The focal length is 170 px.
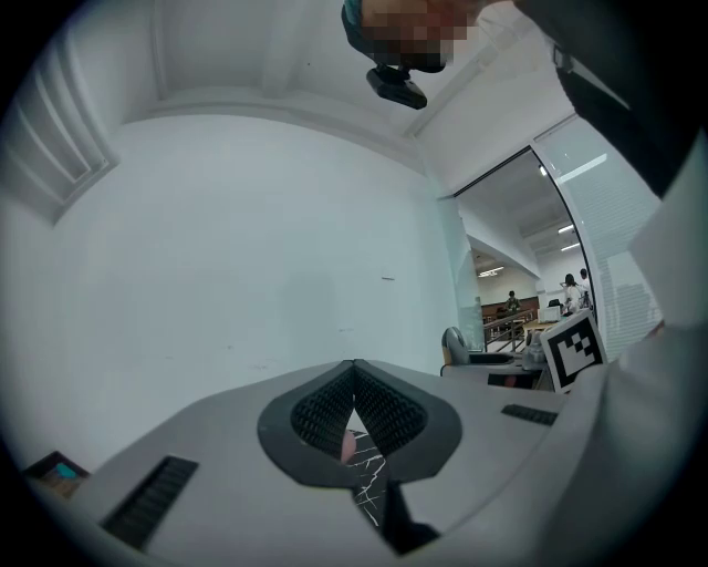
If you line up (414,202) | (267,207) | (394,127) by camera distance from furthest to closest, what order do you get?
(394,127) > (414,202) > (267,207)

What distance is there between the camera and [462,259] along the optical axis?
4.347 ft

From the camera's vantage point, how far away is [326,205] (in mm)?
849

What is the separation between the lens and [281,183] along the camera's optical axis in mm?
760

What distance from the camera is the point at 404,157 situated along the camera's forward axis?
1462mm

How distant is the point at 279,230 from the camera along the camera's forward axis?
72.2 centimetres

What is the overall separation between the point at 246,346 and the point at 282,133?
122.2cm

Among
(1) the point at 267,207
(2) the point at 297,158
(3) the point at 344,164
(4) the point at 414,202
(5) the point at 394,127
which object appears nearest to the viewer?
(1) the point at 267,207

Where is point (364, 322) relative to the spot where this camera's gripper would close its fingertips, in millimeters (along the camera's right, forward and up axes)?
(52, 709, -155)

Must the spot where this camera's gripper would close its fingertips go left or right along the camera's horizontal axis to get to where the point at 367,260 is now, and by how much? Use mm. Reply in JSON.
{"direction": "right", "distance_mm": 74}

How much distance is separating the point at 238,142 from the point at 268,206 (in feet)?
1.676

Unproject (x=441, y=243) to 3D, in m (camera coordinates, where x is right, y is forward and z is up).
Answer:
(0.715, 1.226, 0.306)

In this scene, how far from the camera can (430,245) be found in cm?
115.7

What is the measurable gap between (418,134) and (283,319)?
103.40 inches

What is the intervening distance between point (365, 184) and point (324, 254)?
22.84 inches

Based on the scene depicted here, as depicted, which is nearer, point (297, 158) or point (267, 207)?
point (267, 207)

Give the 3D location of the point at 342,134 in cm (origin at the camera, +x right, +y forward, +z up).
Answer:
(-9.0, 119.1, 129.5)

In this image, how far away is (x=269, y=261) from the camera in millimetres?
681

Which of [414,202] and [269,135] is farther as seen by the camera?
[414,202]

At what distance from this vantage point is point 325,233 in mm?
819

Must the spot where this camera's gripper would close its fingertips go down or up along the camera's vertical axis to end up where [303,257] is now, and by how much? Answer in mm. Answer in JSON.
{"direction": "up", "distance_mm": 164}

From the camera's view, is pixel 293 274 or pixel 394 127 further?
pixel 394 127

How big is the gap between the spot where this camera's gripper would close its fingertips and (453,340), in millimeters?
164

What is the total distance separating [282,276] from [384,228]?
25.73 inches

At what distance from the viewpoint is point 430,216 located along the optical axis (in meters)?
1.238

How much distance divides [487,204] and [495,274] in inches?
183.75

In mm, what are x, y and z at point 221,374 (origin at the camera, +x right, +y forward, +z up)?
(-518, 510, -372)
